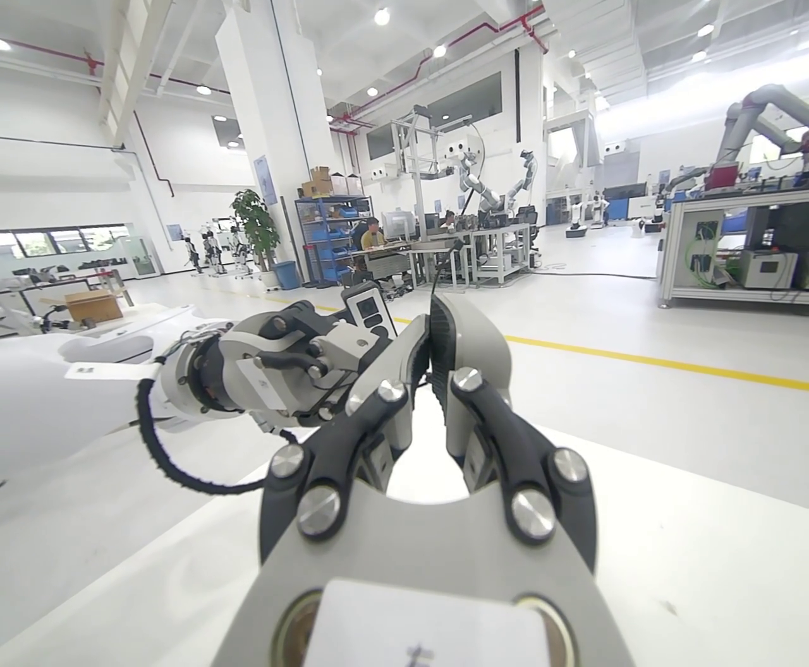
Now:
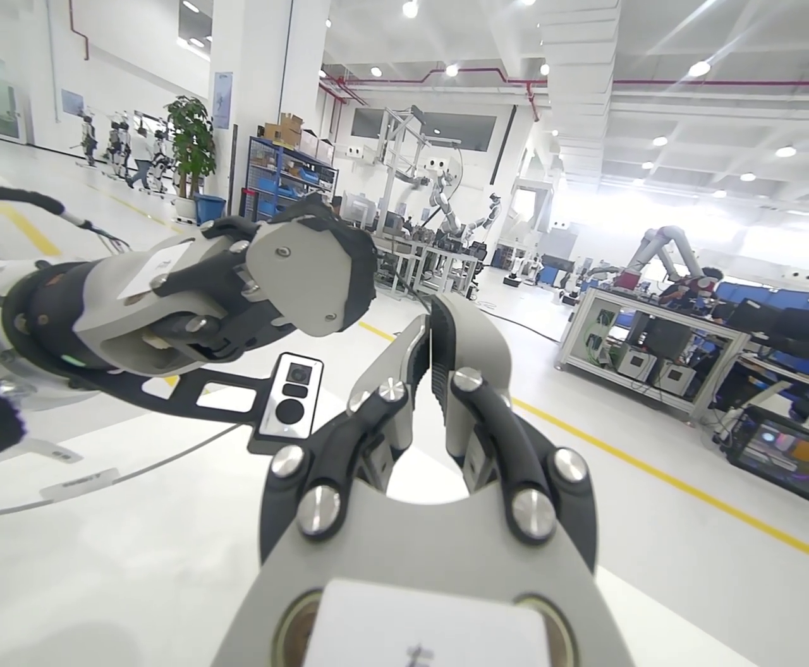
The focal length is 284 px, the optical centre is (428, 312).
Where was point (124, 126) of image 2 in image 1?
[210, 234]
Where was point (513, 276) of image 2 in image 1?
[576, 227]
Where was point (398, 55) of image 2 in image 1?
[386, 65]
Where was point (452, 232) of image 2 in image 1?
[493, 207]
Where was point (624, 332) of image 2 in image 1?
[740, 238]
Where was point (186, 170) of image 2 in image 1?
[260, 249]
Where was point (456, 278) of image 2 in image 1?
[513, 252]
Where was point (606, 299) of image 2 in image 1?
[700, 208]
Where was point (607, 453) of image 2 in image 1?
[761, 385]
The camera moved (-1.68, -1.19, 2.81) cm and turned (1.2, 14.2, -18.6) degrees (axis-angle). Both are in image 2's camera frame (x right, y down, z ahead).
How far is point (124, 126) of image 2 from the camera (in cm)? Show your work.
Same point in image 1: (210, 234)
Lens distortion: small
With the camera's turn undone = (210, 234) rotated by (-1.2, -14.2, 18.6) degrees = (123, 127)
Parallax in x = 123 - 124 = -1 px, too small to triangulate
Depth by eye: about 516.4 cm
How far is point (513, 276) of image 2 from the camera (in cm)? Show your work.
Same point in image 1: (576, 227)
Lens distortion: small
With the camera's turn undone = (576, 227) rotated by (-1.2, -14.2, 18.6) degrees = (512, 277)
Parallax in x = 512 - 513 = -1 px, too small to triangulate
Depth by eye: about 657.6 cm
